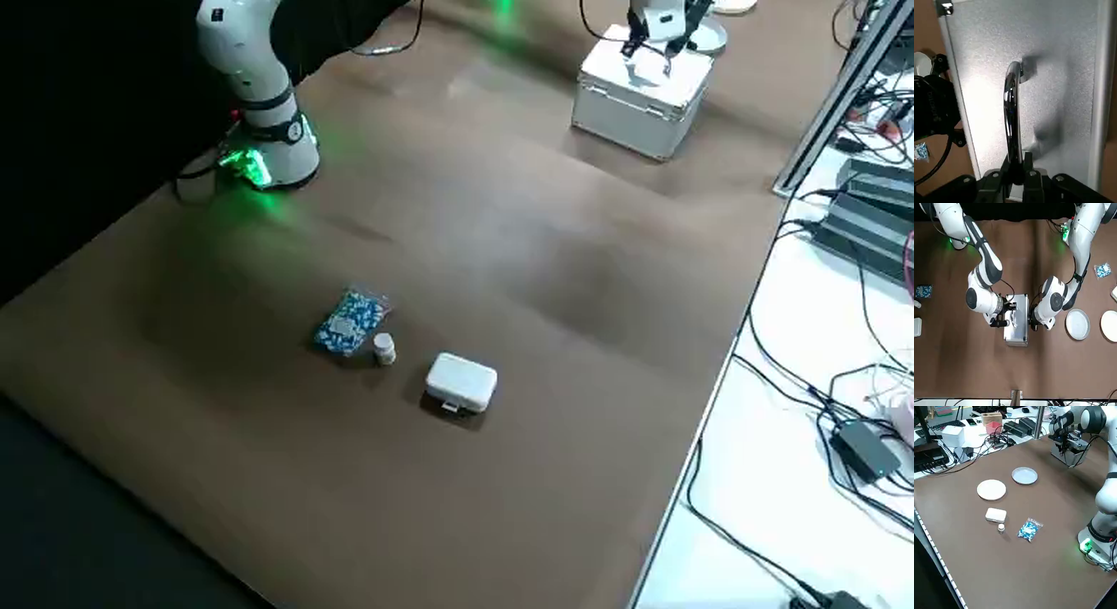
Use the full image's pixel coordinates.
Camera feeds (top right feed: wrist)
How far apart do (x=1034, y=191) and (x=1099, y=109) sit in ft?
0.338

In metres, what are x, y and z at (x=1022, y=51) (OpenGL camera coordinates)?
(0.007, 0.049, -0.160)

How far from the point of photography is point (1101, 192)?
34.2cm

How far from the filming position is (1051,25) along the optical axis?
0.143 meters

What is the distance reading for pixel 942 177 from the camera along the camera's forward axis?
820 mm

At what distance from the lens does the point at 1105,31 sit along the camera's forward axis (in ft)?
0.418

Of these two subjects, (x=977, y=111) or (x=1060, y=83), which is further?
(x=977, y=111)

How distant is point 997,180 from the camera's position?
10.3 centimetres

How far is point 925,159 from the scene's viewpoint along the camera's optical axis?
832 mm

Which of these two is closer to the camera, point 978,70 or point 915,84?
point 978,70

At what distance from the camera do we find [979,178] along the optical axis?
221 millimetres

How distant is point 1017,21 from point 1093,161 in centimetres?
16.0

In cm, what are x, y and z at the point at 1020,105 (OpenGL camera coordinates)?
(0.6, -0.5, -17.9)

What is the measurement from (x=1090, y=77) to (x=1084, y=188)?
9.5cm

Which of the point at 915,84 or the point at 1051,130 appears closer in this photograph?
the point at 1051,130

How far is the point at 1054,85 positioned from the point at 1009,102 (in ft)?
0.200

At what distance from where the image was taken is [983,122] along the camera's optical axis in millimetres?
201
